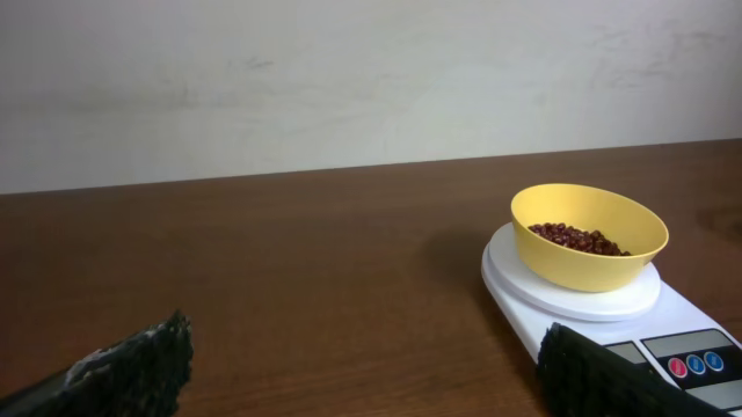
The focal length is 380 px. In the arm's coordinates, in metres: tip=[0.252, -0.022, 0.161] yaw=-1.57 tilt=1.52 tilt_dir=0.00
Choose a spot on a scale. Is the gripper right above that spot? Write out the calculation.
Scale: pixel (638, 319)
Going straight down, the gripper lands: below the image
Offset right in the image ≈ 0.208 m
Offset up in the image ≈ 0.152 m
Image right, in the arm's axes = (cos(yaw), sin(yaw)) = (cos(-1.57), sin(-1.57)) = (0.001, -1.000)
Image up, in the arm's axes = (-sin(yaw), cos(yaw)) = (1.000, 0.001)
Move = offset right * image right + offset up * image up = 0.208 * (0.001, -1.000) + 0.152 * (1.000, 0.001) = (0.152, -0.208) m
New position = tip + move = (0.252, -0.022) + (0.152, -0.208) = (0.404, -0.230) m
Length of the move = sqrt(0.152^2 + (-0.208)^2) = 0.258 m
Lined up (within 0.02 m)? 0.258 >= 0.02, so no
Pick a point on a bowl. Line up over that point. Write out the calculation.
Bowl: pixel (588, 207)
Going straight down, the gripper lands: below the image
Offset right in the image ≈ 0.207 m
Offset up in the image ≈ 0.255 m
Image right, in the arm's axes = (cos(yaw), sin(yaw)) = (cos(-1.57), sin(-1.57)) = (0.001, -1.000)
Image up, in the arm's axes = (-sin(yaw), cos(yaw)) = (1.000, 0.001)
Move = offset right * image right + offset up * image up = 0.207 * (0.001, -1.000) + 0.255 * (1.000, 0.001) = (0.255, -0.207) m
New position = tip + move = (0.252, -0.022) + (0.255, -0.207) = (0.507, -0.229) m
Length of the move = sqrt(0.255^2 + (-0.207)^2) = 0.328 m
Lined up to begin with (within 0.02 m)? 0.328 >= 0.02, so no
